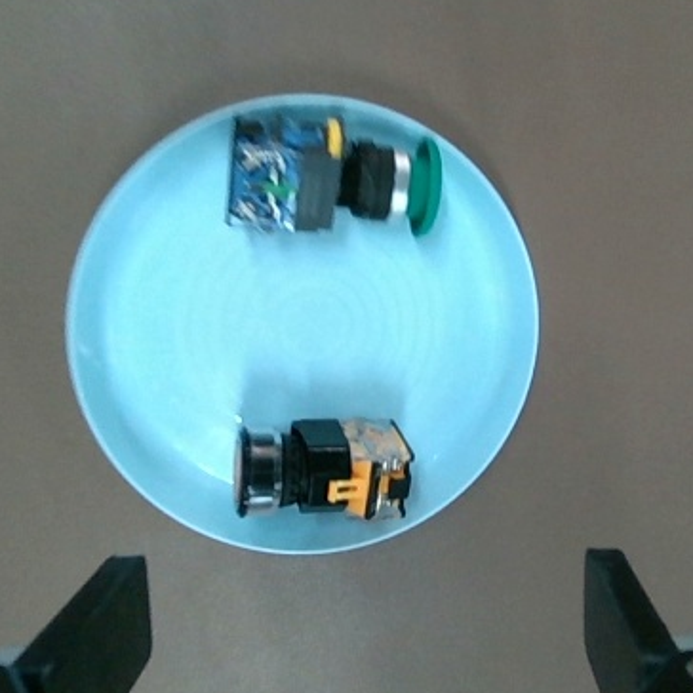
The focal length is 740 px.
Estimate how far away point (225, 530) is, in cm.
30.1
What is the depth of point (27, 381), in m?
0.293
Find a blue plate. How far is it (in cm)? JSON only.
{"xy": [210, 326], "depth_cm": 30.1}
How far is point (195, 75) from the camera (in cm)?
28.8
